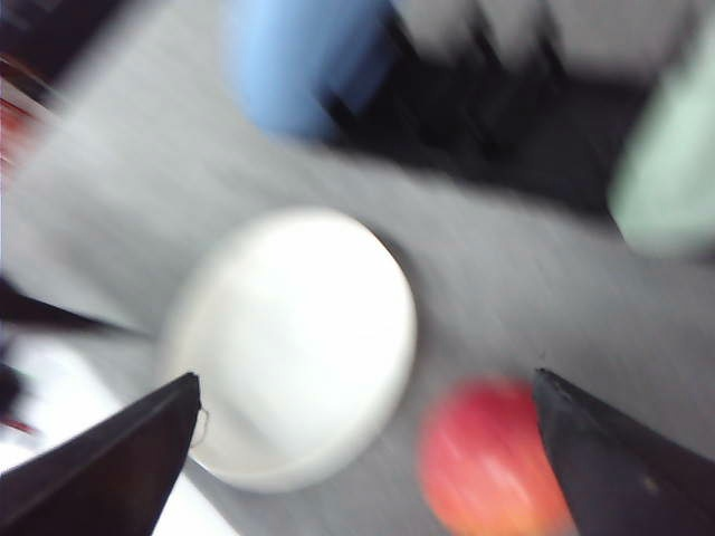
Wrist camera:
The real-world width of the white plate at 294,323 is close to 0.190m.
The estimated depth of the white plate at 294,323 from the camera is 0.385m.
